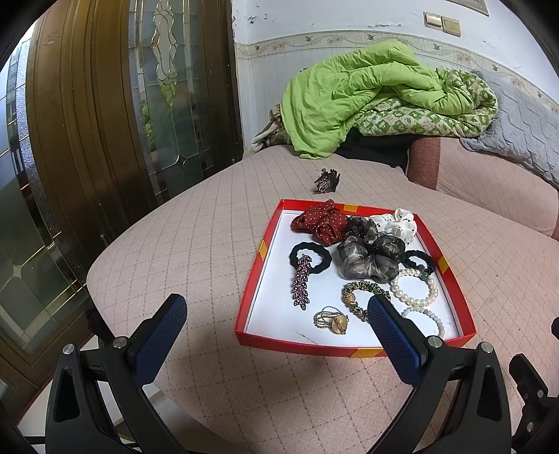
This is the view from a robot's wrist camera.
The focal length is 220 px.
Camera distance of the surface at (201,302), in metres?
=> 0.240 m.
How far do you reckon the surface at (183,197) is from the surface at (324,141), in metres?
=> I'd say 0.451 m.
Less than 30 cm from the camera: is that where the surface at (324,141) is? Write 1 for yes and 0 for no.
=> 0
